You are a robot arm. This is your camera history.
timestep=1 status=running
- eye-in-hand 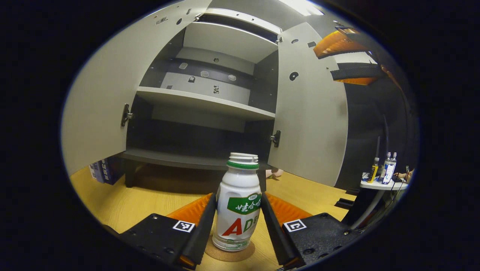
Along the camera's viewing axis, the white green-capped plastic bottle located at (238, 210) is 10.2 cm out.
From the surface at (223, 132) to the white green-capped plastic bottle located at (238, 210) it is 52.7 cm.
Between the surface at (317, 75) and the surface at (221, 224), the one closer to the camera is the surface at (221, 224).
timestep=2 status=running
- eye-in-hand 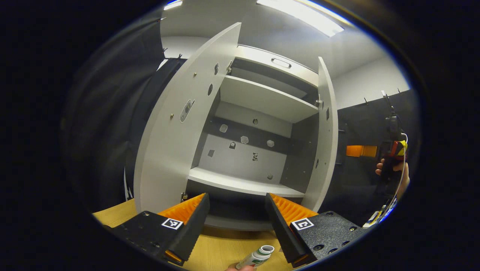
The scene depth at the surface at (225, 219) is 40.8 cm.
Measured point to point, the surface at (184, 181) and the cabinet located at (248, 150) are 40.7 cm apart.
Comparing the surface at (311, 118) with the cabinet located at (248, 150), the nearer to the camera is the surface at (311, 118).
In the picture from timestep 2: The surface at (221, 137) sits 64.3 cm from the camera.
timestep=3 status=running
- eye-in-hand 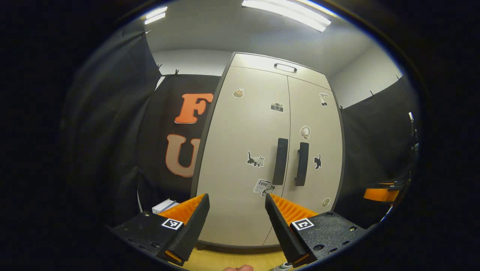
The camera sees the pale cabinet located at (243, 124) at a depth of 34.4 cm.
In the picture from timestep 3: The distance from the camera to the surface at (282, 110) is 36.3 cm.
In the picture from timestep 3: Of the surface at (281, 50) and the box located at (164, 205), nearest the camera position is the box located at (164, 205).
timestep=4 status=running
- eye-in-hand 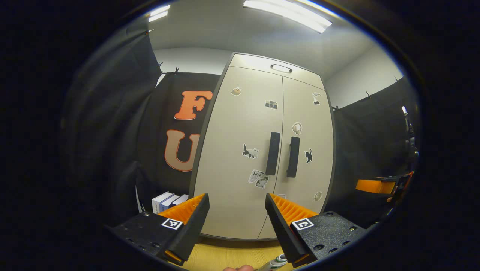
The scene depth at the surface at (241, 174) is 33.5 cm.
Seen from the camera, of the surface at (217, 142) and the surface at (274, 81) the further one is the surface at (274, 81).
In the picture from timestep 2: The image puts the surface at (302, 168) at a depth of 48.9 cm.
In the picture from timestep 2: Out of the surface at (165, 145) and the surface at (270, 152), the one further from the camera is the surface at (270, 152).
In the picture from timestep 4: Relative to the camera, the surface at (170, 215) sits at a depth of 7.5 cm.
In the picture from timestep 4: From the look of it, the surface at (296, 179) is 33.8 cm from the camera.
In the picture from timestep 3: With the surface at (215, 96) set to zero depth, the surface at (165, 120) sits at 38.5 cm.
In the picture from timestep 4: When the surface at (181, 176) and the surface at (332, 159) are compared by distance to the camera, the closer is the surface at (332, 159).
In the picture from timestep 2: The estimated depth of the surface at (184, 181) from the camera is 31.4 cm.
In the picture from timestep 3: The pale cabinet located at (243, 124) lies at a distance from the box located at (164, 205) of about 47.2 cm.
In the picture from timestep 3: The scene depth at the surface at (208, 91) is 83.8 cm.
